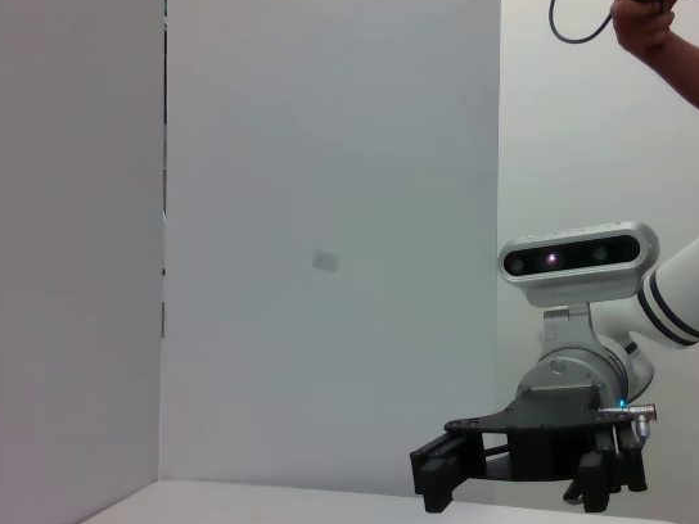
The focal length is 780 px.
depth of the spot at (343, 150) Its depth is about 91.8 cm.
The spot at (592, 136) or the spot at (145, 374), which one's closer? the spot at (145, 374)
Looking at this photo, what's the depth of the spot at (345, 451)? 91.3 cm.
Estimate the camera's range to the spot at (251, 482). Its depth is about 93.1 cm.
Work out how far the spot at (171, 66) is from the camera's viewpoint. Roughly 94.9 cm from the viewpoint.
